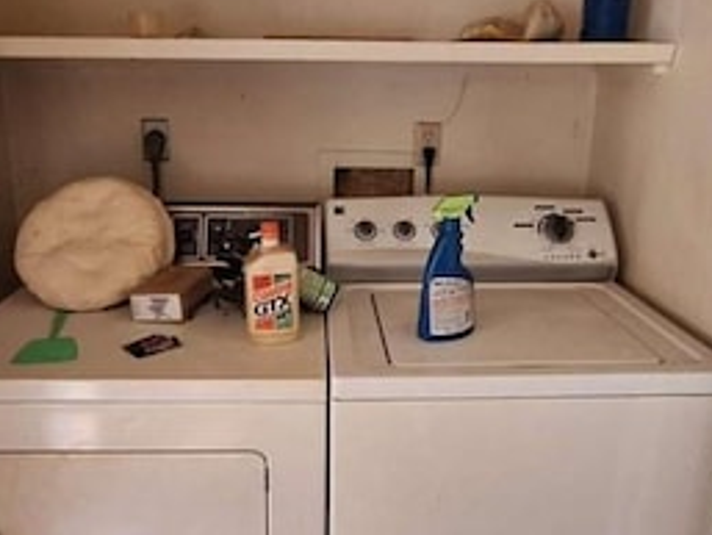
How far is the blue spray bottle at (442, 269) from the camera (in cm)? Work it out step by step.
Edges: (447, 197), (447, 341)
True span ≈ 28.6 cm
Span in the image = 341 - 197 = 144 px
Focal length ≈ 710 px
Depth = focal length × true span / span in the image = 710 × 28.6 / 144 = 141.0 cm
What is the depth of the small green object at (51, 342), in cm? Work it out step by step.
Edges: (14, 354), (78, 354)
True span ≈ 12.4 cm
Span in the image = 78 - 14 = 64 px
Depth = focal length × true span / span in the image = 710 × 12.4 / 64 = 137.6 cm
